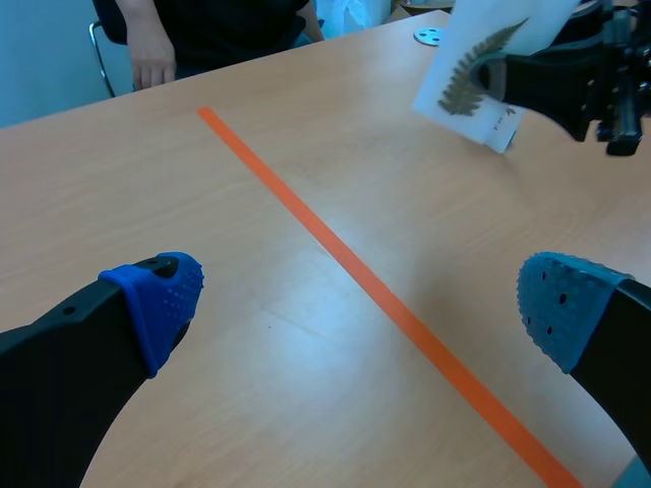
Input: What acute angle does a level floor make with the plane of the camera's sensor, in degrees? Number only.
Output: 41
